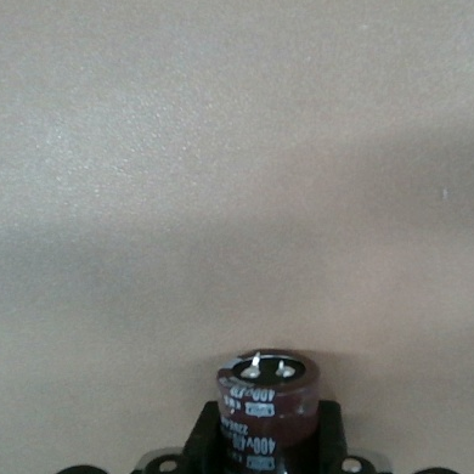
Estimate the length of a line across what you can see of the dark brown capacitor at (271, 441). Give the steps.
Real size ≈ 2.5 cm
Endpoints: (226, 443), (316, 440)
Apparent size = √((316 - 226)² + (443 - 440)²) = 90 px
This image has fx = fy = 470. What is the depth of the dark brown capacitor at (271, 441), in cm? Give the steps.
Distance from the camera = focal length × real size / apparent size = 470 × 2.5 / 90 = 13.1 cm
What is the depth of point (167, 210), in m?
0.148
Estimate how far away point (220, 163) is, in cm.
14.3
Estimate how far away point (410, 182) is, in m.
0.138
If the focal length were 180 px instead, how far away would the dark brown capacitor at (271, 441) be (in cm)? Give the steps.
Distance from the camera = focal length × real size / apparent size = 180 × 2.5 / 90 = 5.0 cm
